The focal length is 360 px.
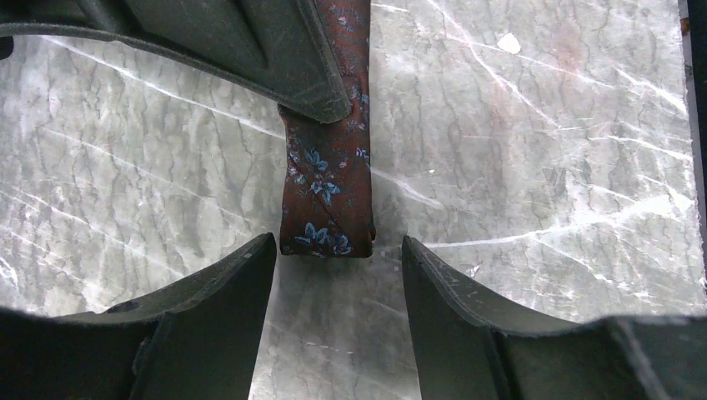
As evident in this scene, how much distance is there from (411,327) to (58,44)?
0.727 ft

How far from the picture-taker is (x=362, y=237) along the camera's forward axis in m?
0.136

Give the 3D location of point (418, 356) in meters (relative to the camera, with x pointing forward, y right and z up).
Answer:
(0.111, 0.021, -0.048)

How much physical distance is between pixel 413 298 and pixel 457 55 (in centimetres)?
11.2

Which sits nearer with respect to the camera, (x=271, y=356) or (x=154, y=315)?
(x=154, y=315)

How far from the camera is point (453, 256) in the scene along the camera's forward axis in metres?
0.152

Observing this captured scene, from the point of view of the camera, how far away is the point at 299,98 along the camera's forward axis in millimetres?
135

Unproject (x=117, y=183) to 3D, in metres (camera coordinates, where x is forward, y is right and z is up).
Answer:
(0.171, -0.112, 0.009)

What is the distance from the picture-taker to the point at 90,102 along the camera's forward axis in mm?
178

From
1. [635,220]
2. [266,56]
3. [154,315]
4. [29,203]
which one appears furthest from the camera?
[29,203]

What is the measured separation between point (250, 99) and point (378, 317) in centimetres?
11.5

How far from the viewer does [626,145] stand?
5.96 inches

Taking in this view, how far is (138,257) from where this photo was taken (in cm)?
16.5

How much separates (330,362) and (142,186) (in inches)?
4.67

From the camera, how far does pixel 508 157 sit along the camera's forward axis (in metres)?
0.155

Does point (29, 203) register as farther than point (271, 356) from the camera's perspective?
Yes

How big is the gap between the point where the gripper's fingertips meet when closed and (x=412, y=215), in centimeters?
3.5

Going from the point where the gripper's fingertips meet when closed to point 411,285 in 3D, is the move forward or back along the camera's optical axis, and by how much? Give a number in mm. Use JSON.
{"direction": "back", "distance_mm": 24}

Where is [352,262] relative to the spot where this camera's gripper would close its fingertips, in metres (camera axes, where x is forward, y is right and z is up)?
(0.006, 0.006, -0.009)

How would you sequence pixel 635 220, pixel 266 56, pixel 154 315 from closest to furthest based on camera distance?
pixel 154 315
pixel 266 56
pixel 635 220

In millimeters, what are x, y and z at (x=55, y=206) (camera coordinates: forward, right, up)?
(172, -144, -2)

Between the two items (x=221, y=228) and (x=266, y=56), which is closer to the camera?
(x=266, y=56)

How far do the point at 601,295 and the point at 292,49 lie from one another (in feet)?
0.502

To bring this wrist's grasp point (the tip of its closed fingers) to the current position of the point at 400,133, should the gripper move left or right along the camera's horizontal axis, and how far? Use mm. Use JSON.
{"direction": "right", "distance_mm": 28}

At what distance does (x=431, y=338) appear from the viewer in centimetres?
9.6

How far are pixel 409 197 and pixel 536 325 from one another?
3.83 inches

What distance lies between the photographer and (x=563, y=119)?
0.510 feet
